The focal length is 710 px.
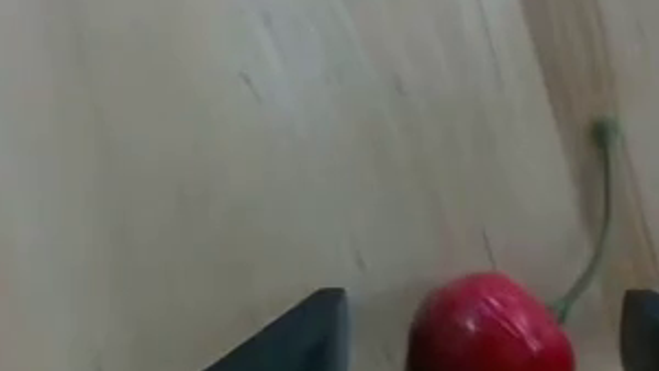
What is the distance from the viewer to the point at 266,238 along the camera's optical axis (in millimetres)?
111

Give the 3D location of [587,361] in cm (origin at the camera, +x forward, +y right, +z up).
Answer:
(10.5, 4.0, -2.7)

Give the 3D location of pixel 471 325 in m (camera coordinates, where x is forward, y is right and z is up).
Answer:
(0.098, 0.020, -0.020)

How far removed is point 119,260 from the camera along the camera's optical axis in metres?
0.12

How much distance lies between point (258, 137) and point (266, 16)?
18mm

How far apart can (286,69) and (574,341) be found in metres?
0.06

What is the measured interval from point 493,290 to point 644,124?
3.5 cm

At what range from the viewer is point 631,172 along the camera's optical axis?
4.11 inches

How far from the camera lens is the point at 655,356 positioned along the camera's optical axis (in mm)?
87

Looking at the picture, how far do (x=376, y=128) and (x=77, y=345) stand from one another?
56 millimetres

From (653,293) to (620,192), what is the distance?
0.054 feet

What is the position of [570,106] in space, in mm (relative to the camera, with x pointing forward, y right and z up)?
(105, 37, 12)

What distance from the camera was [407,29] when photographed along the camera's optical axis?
10.9 cm

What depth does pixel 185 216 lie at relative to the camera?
113mm

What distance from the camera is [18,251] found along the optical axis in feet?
0.38

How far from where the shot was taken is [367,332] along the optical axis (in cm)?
11.0

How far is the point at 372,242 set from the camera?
10.9 cm
